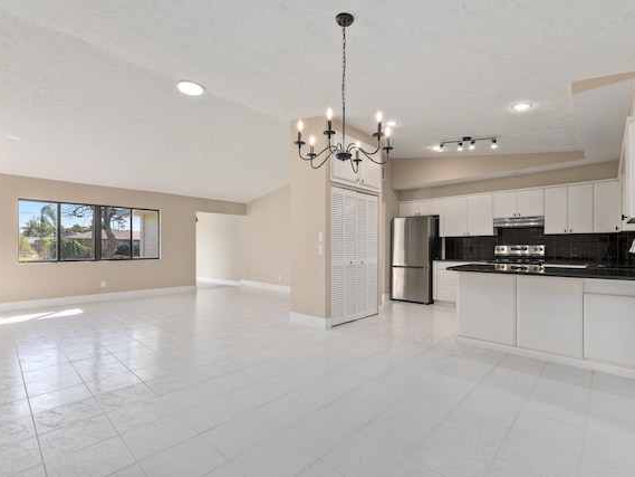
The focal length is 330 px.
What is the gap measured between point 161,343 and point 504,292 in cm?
397

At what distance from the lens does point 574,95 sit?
3099mm

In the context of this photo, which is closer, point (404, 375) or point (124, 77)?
point (404, 375)

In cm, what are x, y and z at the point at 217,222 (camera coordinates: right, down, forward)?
(-326, -51, 1064)

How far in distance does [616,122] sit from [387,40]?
294cm

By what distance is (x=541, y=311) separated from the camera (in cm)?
341

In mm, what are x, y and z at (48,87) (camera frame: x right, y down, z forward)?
(-3047, -1705, 3702)

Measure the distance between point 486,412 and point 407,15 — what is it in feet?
9.19

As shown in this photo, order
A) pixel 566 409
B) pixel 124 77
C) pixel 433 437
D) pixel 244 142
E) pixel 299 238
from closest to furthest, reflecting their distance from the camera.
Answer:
pixel 433 437 < pixel 566 409 < pixel 124 77 < pixel 299 238 < pixel 244 142

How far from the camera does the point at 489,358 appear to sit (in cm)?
343

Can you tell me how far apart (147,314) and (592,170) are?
756 centimetres

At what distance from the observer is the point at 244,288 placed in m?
8.90

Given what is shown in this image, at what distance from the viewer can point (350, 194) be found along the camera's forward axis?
495 centimetres

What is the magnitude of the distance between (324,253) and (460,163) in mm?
3280

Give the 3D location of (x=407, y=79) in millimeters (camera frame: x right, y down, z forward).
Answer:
(867, -1526, 3182)

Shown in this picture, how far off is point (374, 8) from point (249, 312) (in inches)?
188

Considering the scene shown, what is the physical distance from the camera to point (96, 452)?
6.03ft

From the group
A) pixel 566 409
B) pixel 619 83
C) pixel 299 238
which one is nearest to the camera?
pixel 566 409

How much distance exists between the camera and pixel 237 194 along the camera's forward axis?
28.4 ft

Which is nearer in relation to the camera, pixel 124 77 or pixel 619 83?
pixel 619 83

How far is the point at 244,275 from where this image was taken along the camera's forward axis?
9.57 m

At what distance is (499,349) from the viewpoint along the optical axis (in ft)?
12.0
